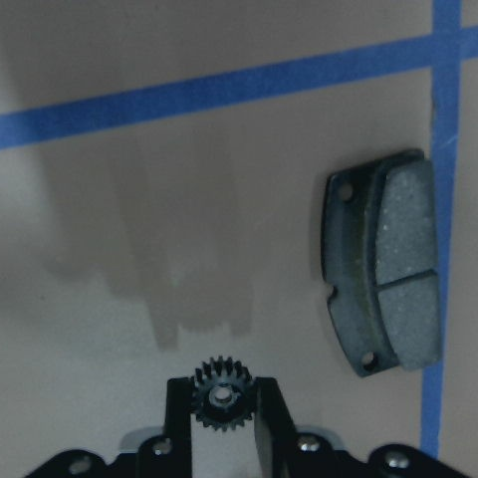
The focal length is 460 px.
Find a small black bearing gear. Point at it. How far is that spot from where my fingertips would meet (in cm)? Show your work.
Where the fingertips would meet: pixel (221, 406), depth: about 16.0 cm
Small black bearing gear: pixel (224, 397), depth: about 15.2 cm
Ahead = object depth - fingertip depth = 15.2 - 16.0 = -0.8 cm
Right of the fingertips: about 0.0 cm
Down from the fingertips: about -0.6 cm
Total distance = sqrt(ahead^2 + right^2 + down^2) = sqrt((-0.8)^2 + 0.0^2 + (-0.6)^2) = 1.0 cm
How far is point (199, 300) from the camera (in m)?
0.17
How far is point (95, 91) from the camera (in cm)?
13.8
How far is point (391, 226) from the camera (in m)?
0.16
